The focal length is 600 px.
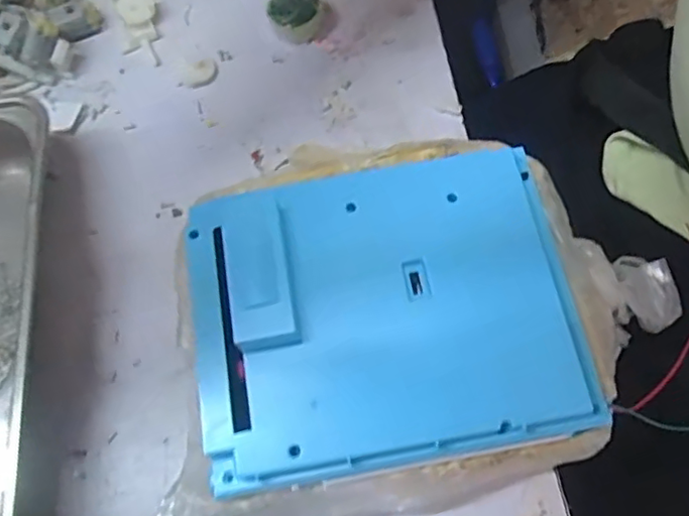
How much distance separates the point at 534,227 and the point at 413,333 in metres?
0.070

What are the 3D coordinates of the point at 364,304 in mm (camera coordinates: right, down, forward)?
(8, 19, 248)

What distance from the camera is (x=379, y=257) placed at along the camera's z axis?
25.5 cm

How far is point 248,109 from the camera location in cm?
35.7

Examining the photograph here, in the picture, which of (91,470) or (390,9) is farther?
(390,9)

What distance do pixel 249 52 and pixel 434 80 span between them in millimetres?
114

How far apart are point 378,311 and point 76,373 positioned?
6.42 inches

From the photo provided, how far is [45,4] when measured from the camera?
1.222 feet

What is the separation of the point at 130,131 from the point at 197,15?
3.52 inches

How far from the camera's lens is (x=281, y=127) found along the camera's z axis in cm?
35.0

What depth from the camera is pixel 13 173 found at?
1.109ft

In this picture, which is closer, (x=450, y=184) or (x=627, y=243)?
(x=450, y=184)

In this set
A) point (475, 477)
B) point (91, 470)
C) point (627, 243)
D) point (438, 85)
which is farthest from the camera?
point (627, 243)

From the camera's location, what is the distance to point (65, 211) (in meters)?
0.335

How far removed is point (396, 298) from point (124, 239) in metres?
0.165

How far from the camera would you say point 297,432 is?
22.9cm

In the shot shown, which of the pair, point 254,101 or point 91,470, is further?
point 254,101

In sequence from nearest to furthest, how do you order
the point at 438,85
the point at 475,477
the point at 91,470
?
1. the point at 475,477
2. the point at 91,470
3. the point at 438,85

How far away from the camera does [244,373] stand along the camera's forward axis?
0.238 m

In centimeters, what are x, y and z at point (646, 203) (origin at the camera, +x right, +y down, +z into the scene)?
(17.5, -3.2, 34.5)

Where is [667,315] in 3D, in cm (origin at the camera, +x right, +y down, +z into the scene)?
(14.3, 2.6, 26.2)

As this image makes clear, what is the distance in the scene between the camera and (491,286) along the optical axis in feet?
0.812

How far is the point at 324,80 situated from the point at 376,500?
0.237m
